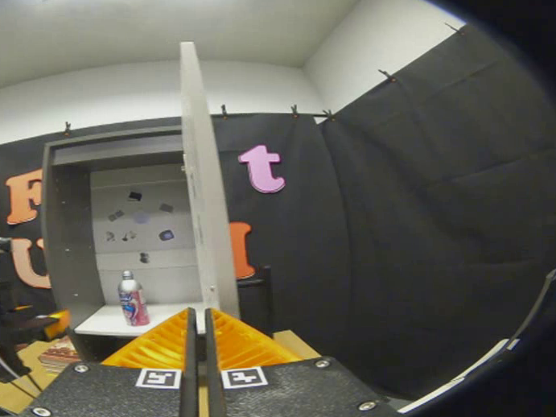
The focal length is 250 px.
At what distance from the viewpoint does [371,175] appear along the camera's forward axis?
1.157 m

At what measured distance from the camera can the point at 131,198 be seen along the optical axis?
2.458 feet

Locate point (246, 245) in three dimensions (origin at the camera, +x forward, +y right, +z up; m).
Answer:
(1.086, -0.139, -0.190)

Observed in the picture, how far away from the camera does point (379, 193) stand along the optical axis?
1.127 m

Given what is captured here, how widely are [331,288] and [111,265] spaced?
102.2 centimetres

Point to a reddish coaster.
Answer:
[61, 357]

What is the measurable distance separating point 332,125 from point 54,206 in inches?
53.53

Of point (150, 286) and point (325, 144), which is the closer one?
point (150, 286)

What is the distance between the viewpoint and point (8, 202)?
601mm

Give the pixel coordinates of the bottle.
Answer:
(132, 300)

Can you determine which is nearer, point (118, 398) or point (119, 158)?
point (118, 398)

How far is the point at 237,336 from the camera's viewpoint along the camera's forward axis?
0.107m

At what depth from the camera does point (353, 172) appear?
1238mm

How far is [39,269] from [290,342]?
120.8 cm

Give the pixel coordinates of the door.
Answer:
(206,220)

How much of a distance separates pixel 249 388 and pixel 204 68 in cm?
219.5

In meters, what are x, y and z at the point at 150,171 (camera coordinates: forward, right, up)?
(0.779, -0.447, 0.157)

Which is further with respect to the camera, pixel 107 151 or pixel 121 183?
pixel 121 183

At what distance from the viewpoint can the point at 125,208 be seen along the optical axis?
0.736m

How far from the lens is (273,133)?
1.238 meters
